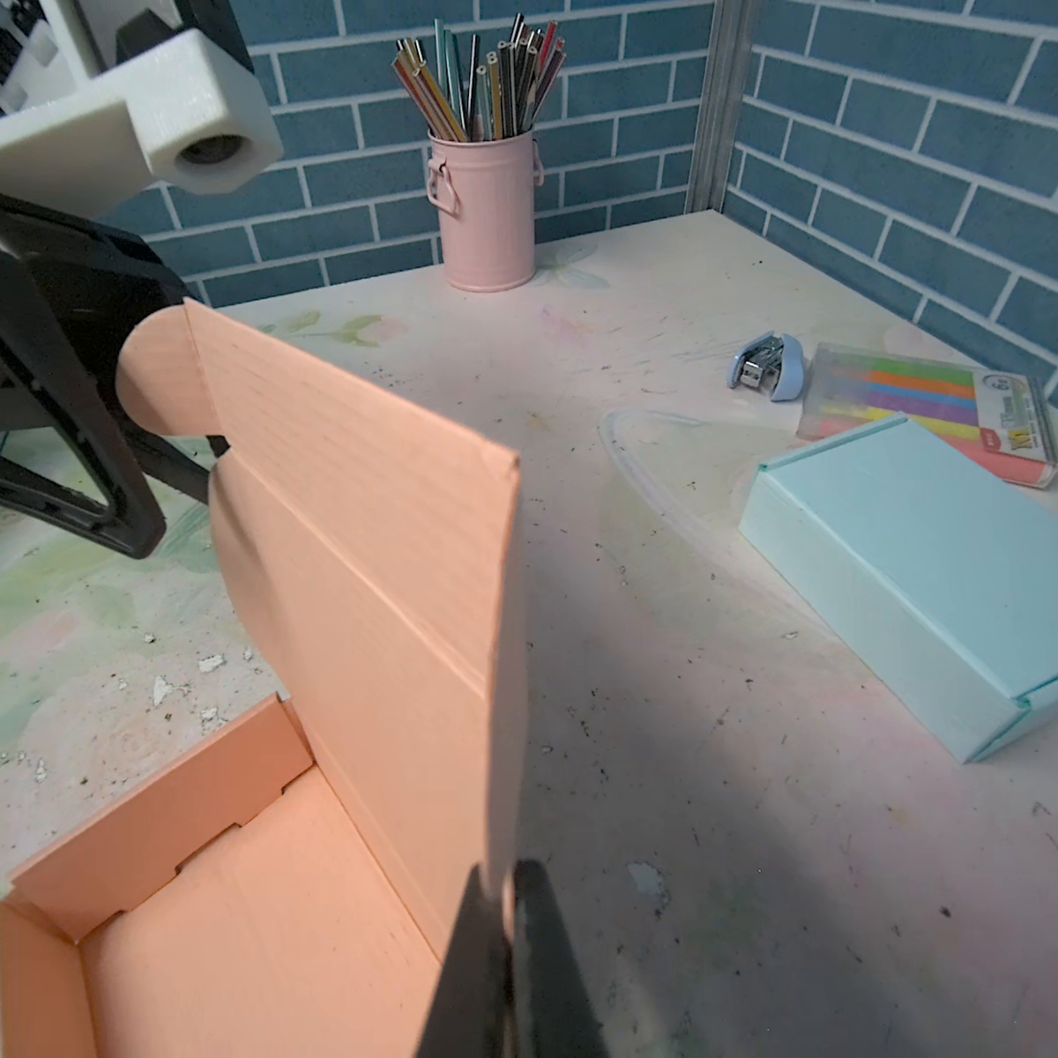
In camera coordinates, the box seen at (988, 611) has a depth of 252 millimeters.
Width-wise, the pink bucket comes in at 85 millimeters.
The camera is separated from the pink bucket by 510 millimeters.
